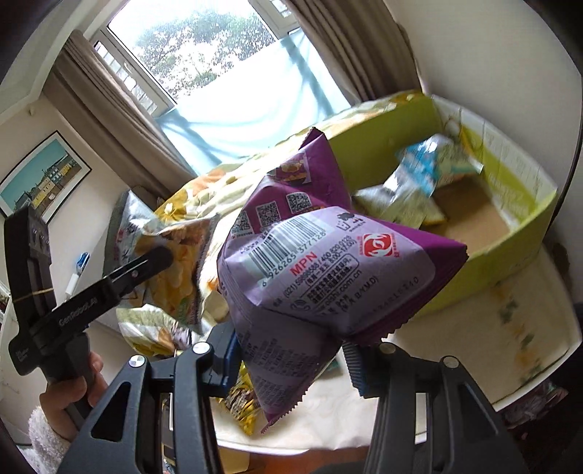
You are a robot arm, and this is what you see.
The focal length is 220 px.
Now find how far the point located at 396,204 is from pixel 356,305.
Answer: About 24.4 cm.
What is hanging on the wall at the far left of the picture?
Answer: A framed picture
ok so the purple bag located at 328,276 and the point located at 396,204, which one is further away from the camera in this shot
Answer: The point located at 396,204.
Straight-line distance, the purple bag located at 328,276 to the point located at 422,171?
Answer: About 29.1 cm.
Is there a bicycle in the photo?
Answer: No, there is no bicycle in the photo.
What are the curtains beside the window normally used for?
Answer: They are used to block out light and give privacy.
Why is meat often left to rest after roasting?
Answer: Resting helps the meat keep its juices when it is cut.
